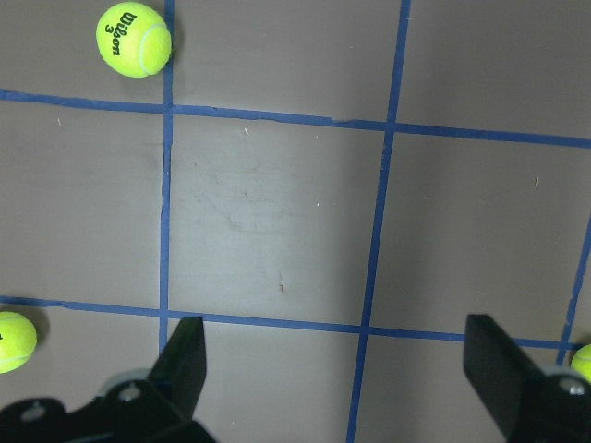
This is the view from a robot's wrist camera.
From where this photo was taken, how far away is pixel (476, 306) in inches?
19.9 in
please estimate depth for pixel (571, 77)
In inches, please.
17.7 in
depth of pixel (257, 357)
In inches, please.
20.5 in
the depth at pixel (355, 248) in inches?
19.3 in
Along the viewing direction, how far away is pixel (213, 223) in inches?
19.1 in
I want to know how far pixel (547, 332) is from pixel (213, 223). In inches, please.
16.2 in
